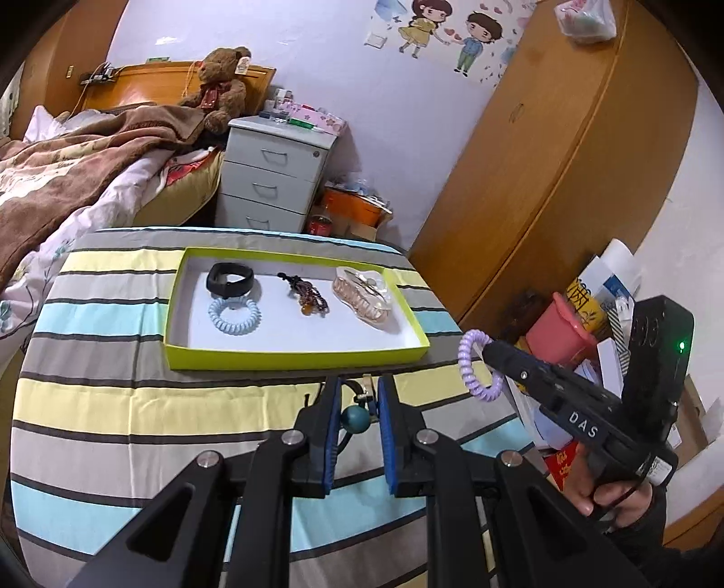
how far away is the teal bead located at [353, 419] from the lime-green tray located at [294, 358]
(Unit: inches) Answer in JSON. Answer: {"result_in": 5.6}
Tell me how far it is between the surface at [498, 315] and the surface at [325, 334]. (Unit: inches) Answer in JSON. Answer: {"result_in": 30.5}
Distance of the surface at [363, 114] from the lens, in inches? Answer in JSON. Answer: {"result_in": 45.2}
what is distance of the teal bead located at [353, 419] to the camera
(Unit: inches) Answer in JSON. Answer: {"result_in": 4.5}
Give me the depth of the lime-green tray located at [294, 358]. (Unit: inches) Answer in JSON. Answer: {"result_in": 9.7}
please estimate depth for the surface at [357, 324]
(Unit: inches) Answer in JSON. Answer: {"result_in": 13.6}
the depth at the surface at [377, 91], in inches? Answer in JSON. Answer: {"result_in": 42.0}
what is distance of the surface at [325, 334] to the camera
(Unit: inches) Answer in JSON. Answer: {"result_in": 12.3}
